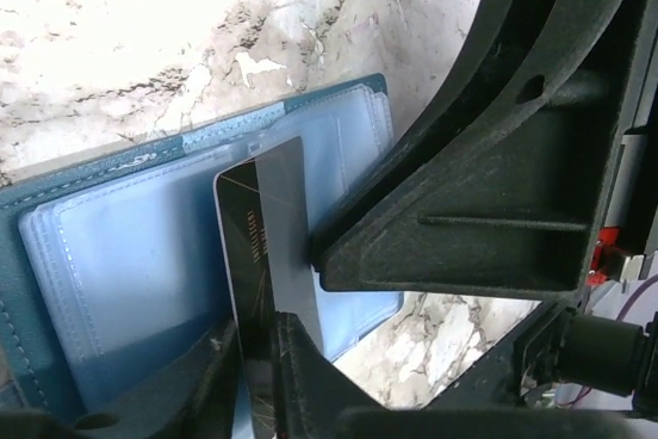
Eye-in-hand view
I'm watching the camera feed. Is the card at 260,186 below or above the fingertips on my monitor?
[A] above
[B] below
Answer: [A] above
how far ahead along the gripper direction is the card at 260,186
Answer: 2.9 centimeters
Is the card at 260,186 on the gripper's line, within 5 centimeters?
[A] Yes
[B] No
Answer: [A] Yes
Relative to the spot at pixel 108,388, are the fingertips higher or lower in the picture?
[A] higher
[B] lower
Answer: [A] higher
